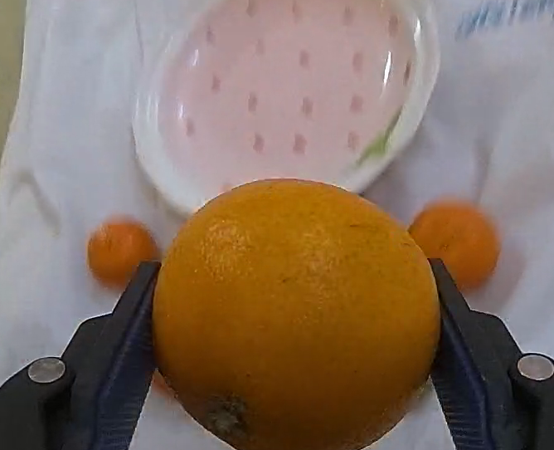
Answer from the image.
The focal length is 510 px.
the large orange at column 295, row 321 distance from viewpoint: 8.0 centimetres
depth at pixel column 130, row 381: 8.6 centimetres
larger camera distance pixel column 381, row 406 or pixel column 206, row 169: pixel column 206, row 169
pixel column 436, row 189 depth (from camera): 25.3 centimetres
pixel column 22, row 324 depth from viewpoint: 30.7 centimetres
